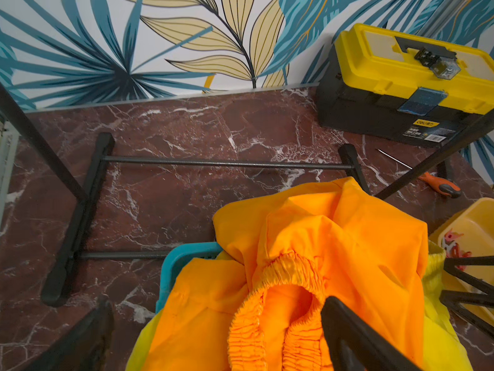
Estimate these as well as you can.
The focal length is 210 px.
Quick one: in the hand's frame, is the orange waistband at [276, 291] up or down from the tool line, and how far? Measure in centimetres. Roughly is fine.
It's 11 centimetres down in the gripper's frame.
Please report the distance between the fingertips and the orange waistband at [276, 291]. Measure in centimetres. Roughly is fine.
Distance is 16 centimetres.
